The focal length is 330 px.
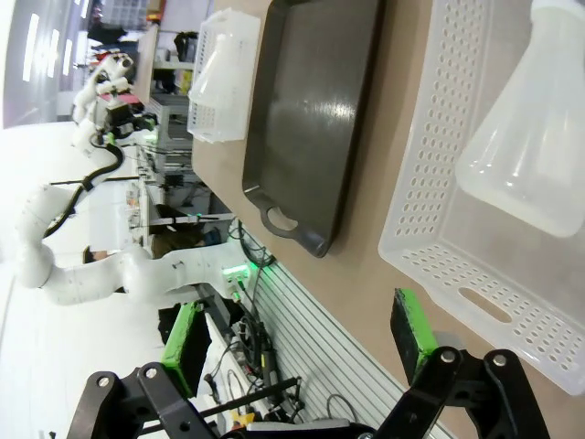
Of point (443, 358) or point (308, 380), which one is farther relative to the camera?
point (308, 380)

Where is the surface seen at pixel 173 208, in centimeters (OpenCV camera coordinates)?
(-117.5, -19.0, 310.3)

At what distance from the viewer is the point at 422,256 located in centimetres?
29.1

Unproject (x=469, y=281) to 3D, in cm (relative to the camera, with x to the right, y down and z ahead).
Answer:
(15.5, 4.7, 26.1)

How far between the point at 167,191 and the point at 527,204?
10.451 ft

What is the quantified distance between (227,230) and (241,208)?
2435mm

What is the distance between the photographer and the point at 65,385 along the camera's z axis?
2351 millimetres

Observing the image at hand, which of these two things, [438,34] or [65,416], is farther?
[65,416]

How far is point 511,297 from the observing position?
0.783 feet

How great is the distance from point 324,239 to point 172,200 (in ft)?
9.740

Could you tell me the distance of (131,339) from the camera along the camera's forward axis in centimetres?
307.0

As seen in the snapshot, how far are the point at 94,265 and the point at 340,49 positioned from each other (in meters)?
0.851

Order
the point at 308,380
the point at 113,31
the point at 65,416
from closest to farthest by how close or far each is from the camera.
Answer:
1. the point at 308,380
2. the point at 65,416
3. the point at 113,31

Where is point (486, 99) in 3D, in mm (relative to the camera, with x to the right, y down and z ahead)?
(178, -118, 253)

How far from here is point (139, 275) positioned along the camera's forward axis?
0.869 metres

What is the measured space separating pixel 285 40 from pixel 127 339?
3417 mm

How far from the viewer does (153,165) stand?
92.46 inches

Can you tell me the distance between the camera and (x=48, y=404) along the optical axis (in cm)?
209.8

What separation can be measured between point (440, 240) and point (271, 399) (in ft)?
2.738

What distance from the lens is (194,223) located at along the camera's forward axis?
9.481ft

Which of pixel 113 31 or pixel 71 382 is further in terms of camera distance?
pixel 113 31

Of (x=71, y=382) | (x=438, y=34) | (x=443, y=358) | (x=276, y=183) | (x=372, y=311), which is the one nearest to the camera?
(x=443, y=358)

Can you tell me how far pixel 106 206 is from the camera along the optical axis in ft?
8.295
